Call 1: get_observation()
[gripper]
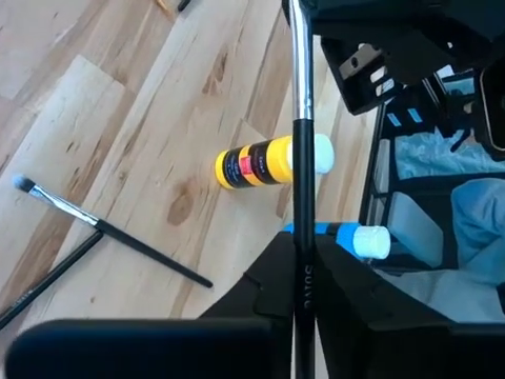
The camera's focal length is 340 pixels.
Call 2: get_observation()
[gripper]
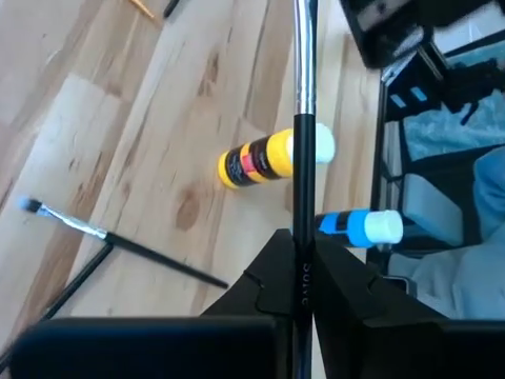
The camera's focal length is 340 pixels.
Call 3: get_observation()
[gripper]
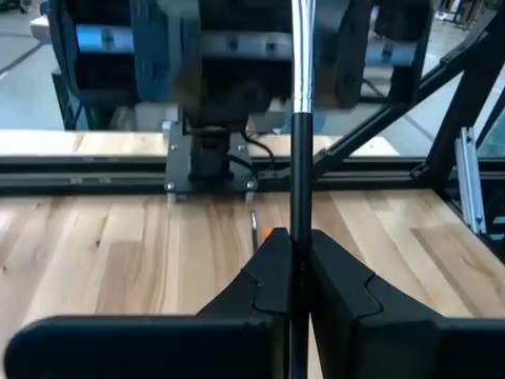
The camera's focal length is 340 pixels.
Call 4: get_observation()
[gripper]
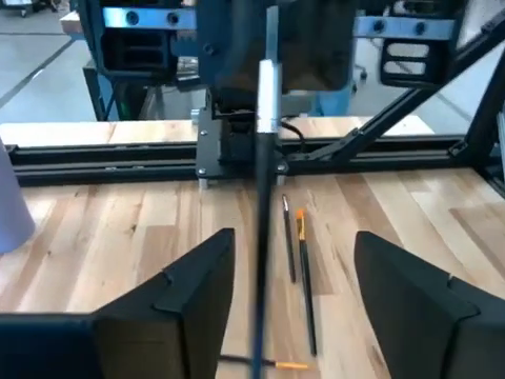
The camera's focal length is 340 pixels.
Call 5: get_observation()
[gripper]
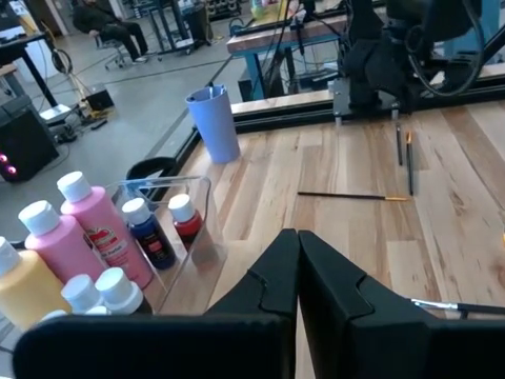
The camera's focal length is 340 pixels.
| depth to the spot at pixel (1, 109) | 3191 mm |
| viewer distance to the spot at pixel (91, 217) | 366 mm |
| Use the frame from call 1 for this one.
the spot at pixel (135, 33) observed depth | 250 mm |
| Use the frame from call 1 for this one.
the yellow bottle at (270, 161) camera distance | 245 mm |
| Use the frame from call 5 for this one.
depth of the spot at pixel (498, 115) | 559 mm |
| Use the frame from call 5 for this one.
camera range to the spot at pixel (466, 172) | 464 mm |
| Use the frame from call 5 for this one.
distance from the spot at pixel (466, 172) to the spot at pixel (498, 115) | 184 mm |
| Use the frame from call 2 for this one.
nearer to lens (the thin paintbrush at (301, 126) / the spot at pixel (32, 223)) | The thin paintbrush at (301, 126) |
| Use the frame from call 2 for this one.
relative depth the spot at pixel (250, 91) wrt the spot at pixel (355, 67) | -139 mm |
